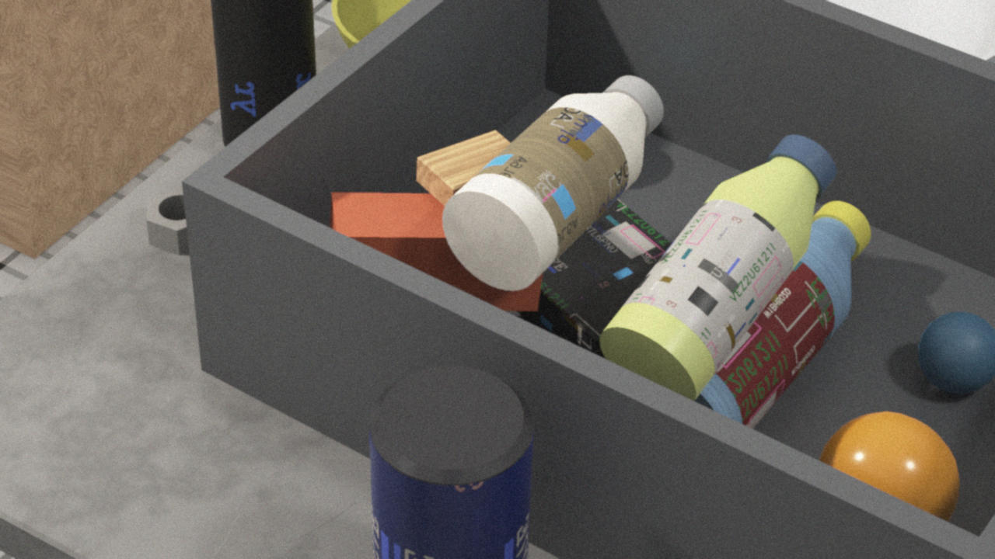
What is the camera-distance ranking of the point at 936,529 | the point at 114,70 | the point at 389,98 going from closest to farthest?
the point at 936,529
the point at 389,98
the point at 114,70

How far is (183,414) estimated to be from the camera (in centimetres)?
101.9

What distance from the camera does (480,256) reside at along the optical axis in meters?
0.97

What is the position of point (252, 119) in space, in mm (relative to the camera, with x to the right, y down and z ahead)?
(-131, -85, 1132)

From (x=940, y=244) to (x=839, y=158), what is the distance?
6.9cm

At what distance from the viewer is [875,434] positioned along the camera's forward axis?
92.5 centimetres

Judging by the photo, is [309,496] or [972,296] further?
[972,296]

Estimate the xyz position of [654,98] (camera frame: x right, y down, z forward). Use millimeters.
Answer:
(76, -88, 1024)

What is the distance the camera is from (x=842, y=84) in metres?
1.09

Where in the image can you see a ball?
[958,352]

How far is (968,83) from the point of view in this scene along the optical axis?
3.411ft

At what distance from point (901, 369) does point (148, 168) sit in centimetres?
172.6

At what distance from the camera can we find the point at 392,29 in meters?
1.05

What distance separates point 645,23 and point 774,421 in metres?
0.24

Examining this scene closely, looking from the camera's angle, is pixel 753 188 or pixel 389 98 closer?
pixel 753 188

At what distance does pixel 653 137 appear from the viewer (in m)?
1.18

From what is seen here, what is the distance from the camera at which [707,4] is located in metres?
1.11

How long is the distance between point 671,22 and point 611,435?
320 millimetres
